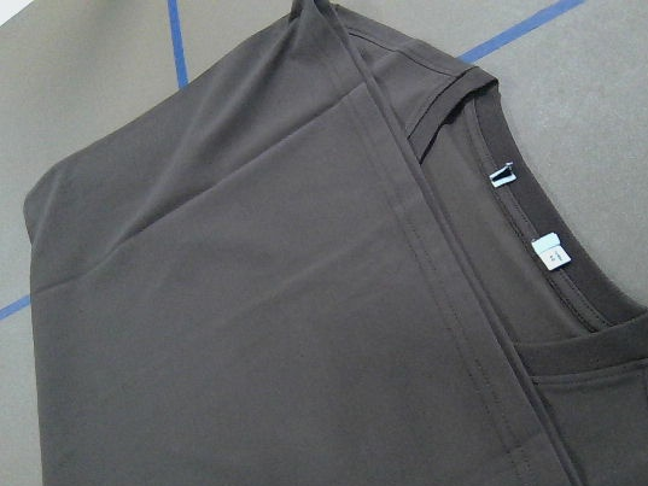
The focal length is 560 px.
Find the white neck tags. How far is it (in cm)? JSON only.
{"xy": [548, 250], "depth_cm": 28.9}
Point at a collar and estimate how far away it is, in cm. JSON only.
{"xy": [590, 308], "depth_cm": 27.1}
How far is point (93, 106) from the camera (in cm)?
51.1
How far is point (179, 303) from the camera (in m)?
0.382
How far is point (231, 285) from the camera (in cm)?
36.9
